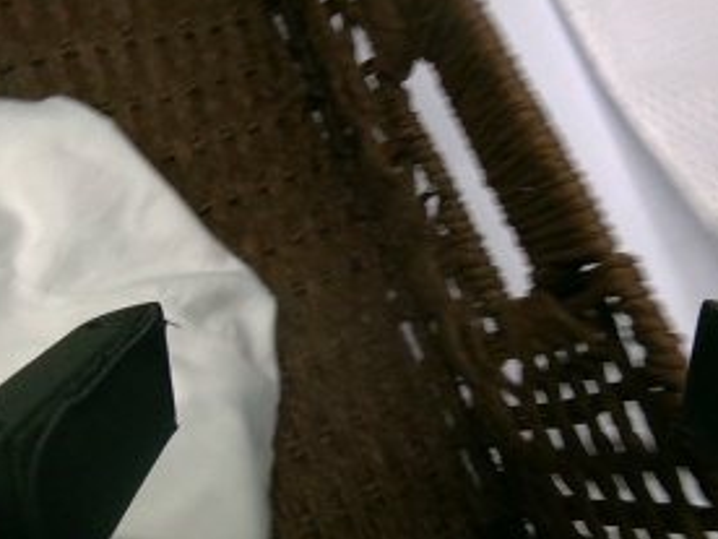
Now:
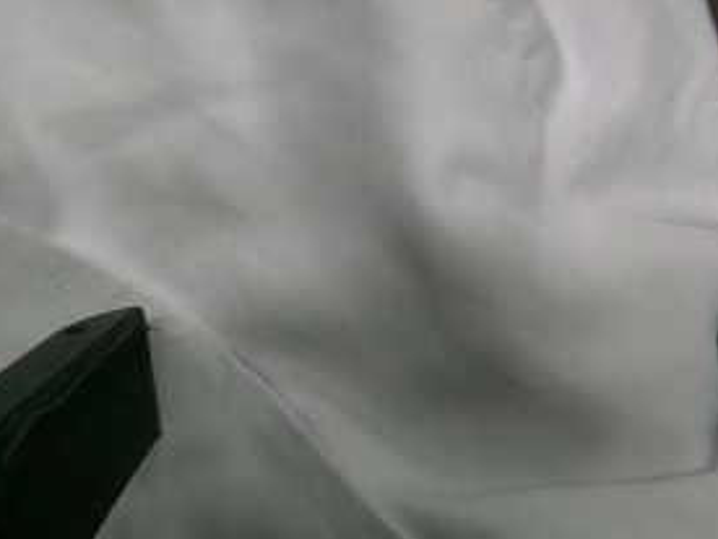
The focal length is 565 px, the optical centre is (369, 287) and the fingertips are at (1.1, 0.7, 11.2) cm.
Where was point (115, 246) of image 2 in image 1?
out of view
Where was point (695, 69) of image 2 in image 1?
[135, 189]
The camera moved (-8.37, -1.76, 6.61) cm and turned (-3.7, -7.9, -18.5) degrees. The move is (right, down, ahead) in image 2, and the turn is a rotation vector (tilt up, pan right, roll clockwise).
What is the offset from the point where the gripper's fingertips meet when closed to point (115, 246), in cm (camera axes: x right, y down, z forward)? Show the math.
Same point in image 1: out of view, so can't triangulate
Depth ~ 10.9 cm
Right of the camera = (x - centre x) * depth / focal length = (115 - 369) * 10.9 / 565 = -4.9 cm
Down from the camera = (y - centre y) * depth / focal length = (246 - 287) * 10.9 / 565 = -0.8 cm
Offset = (right, down, depth) - fingertips = (-4.9, -0.8, 10.9) - (1.1, 0.7, 11.2) = (-6.0, -1.5, -0.3) cm
Would closing now pinch that exact spot? no
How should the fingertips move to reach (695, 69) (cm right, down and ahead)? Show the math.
Same point in image 1: (135, 189)
Lens distortion: small
Corrected for the turn = (135, 189) rotated by (3.7, 7.9, 18.5) degrees = (265, 101)
Shift in x = 265 - 695 = -430 px
Pixels from centre = 265 - 369 = -104 px
Depth = (focal length * move right - pixels from centre * move ahead) / shift = (565 * (-8.37) - (-104) * 6.61) / (-430) = (-4729.05 - (-687.44)) / (-430) = -4041.61 / (-430) = 9.4 cm
Right of the camera = (x - centre x) * depth / focal length = (695 - 369) * 9.4 / 565 = 5.4 cm
Down from the camera = (y - centre y) * depth / focal length = (69 - 287) * 9.4 / 565 = -3.6 cm
Offset = (right, down, depth) - fingertips = (5.4, -3.6, 9.4) - (1.1, 0.7, 11.2) = (4.3, -4.3, -1.8) cm
Would closing now pinch that exact spot? no
